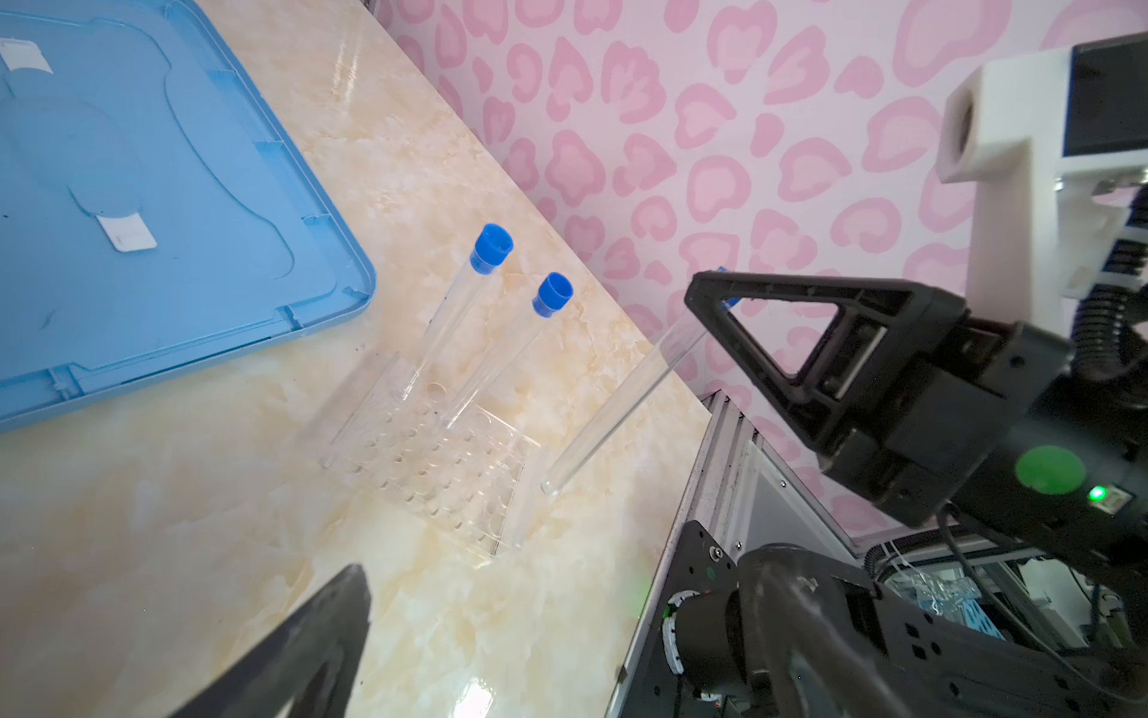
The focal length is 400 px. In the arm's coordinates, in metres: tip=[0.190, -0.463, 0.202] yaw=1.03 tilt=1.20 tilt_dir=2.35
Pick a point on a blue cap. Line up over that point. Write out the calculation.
Blue cap: pixel (492, 245)
Spot straight below the gripper: (361, 650)
Gap right in the picture ≈ -0.018 m (measured in the arm's xy plane; from this camera angle, the point appears right of the landing spot)
Gap up in the picture ≈ 0.136 m
Picture right, in the arm's axes = (cos(yaw), sin(yaw)) = (cos(1.03), sin(1.03)) = (0.515, 0.857)
Picture up, in the arm's axes = (-sin(yaw), cos(yaw)) = (-0.857, 0.515)
Move = gap right · picture right + gap up · picture up = -0.018 · (0.515, 0.857) + 0.136 · (-0.857, 0.515) = (-0.126, 0.055) m
Target = tip + move = (0.190, -0.463) + (-0.126, 0.055) = (0.064, -0.408) m
Distance to move = √((-0.126)² + 0.055²) = 0.137 m
Lined up to begin with (within 0.02 m)? 0.137 ≥ 0.02, so no
